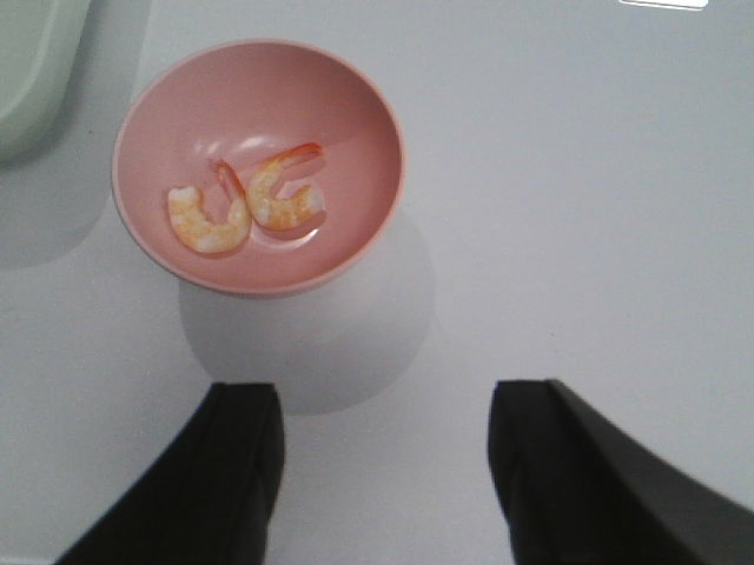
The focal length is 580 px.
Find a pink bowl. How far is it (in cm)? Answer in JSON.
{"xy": [239, 102], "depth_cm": 30.8}
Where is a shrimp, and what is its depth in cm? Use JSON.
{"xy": [205, 236], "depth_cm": 29.7}
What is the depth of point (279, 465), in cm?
11.2
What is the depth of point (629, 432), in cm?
29.9
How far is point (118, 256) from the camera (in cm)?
31.5
